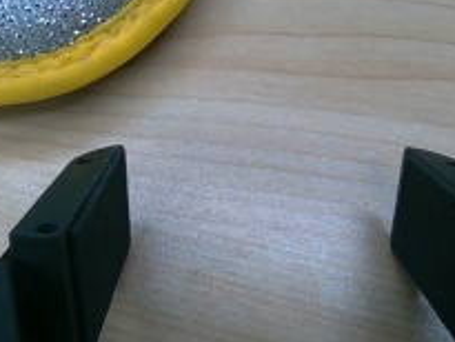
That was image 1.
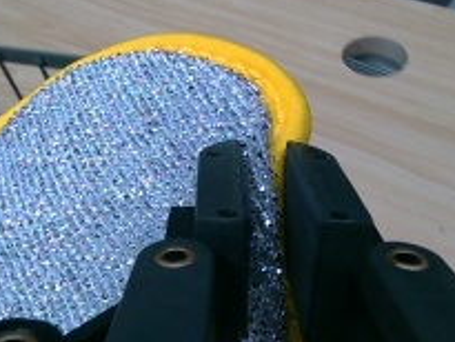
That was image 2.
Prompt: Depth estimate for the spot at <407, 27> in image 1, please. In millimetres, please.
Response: Around 141 mm.

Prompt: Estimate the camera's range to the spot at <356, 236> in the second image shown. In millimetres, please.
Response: 76 mm.

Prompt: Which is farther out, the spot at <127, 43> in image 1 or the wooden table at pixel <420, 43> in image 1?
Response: The wooden table at pixel <420, 43> in image 1 is further.

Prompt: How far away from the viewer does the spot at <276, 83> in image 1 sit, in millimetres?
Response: Its depth is about 131 mm.

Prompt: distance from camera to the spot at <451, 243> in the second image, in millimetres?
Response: The depth is 271 mm.

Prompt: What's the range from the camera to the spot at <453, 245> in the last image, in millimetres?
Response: About 269 mm.

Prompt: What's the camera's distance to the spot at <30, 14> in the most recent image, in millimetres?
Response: Maybe 459 mm.

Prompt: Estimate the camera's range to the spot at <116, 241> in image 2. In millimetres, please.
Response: Roughly 114 mm from the viewpoint.

